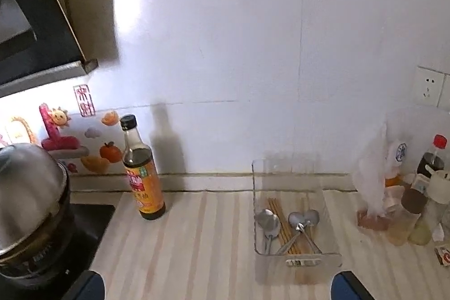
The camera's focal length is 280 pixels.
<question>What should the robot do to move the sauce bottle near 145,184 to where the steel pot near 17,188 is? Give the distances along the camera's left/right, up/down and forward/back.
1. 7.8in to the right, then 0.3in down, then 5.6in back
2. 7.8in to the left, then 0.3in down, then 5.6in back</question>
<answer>2</answer>
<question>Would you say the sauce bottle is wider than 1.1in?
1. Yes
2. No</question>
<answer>1</answer>
